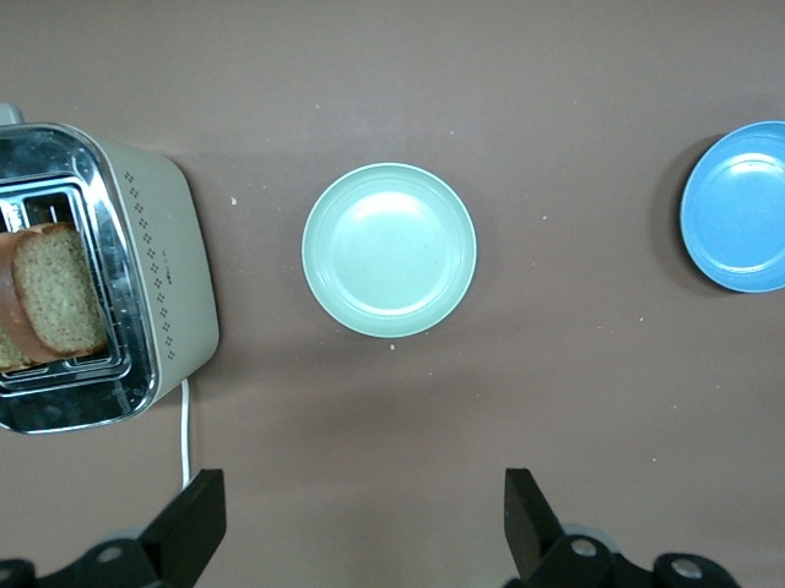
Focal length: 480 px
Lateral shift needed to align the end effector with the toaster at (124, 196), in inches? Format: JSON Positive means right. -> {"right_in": -8.4}
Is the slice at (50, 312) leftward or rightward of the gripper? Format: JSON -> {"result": "left"}
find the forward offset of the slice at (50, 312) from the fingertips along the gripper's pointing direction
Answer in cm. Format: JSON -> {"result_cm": 19.5}
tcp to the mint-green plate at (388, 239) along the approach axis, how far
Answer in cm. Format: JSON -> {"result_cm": 40.3}
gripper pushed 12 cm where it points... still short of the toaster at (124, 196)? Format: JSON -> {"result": true}
